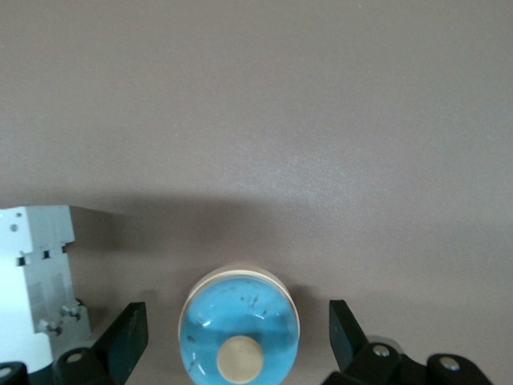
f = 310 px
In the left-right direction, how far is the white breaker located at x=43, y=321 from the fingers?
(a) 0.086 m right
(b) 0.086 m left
b

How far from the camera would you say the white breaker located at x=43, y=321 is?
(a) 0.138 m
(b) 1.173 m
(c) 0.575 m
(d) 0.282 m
a

